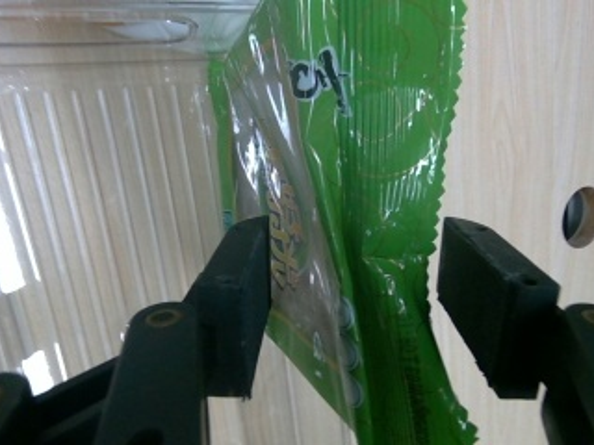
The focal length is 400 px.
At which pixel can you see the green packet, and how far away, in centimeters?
(364, 139), 7.5 centimeters

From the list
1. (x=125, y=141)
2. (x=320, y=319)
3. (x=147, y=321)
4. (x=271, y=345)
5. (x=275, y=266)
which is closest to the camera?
(x=147, y=321)

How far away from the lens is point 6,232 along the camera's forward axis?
0.183 meters

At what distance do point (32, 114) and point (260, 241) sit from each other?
14.6 centimetres

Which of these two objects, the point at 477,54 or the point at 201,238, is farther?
the point at 477,54

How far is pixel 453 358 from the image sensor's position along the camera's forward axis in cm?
28.4

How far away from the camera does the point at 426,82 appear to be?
0.062 meters

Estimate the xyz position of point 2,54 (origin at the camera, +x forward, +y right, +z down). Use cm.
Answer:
(17.2, -12.1, -6.9)

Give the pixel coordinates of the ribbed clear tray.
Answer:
(67, 186)

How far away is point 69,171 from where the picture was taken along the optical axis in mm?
187

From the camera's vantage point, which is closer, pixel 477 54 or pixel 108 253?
pixel 108 253

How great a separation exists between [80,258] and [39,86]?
0.255 feet

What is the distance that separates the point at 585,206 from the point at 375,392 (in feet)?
1.028

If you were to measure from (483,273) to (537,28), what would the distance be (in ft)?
0.844

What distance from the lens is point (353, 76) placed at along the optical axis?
73 mm

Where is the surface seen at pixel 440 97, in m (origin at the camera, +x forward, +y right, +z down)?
(0.060, 0.022, -0.019)

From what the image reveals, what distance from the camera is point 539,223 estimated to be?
0.948 ft

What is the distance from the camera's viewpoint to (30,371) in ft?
0.642

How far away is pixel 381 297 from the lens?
3.12 inches
